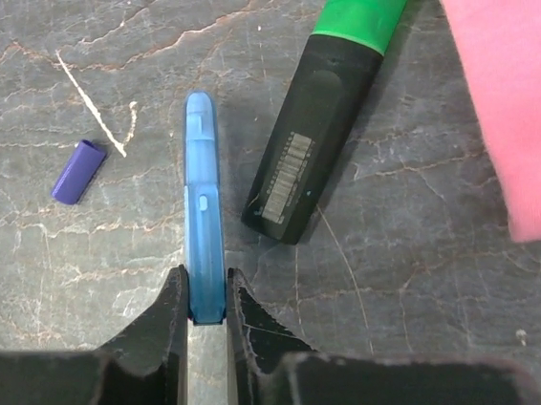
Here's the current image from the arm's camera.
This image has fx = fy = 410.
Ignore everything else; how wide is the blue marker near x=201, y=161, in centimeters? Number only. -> 1.2
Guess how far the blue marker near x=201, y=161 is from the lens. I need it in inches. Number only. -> 5.6
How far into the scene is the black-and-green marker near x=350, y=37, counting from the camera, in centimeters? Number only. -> 13.9
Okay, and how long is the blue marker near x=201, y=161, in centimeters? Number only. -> 8.4
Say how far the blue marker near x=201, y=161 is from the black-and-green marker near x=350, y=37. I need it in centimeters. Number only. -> 6.6
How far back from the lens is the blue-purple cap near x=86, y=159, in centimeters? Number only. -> 18.8
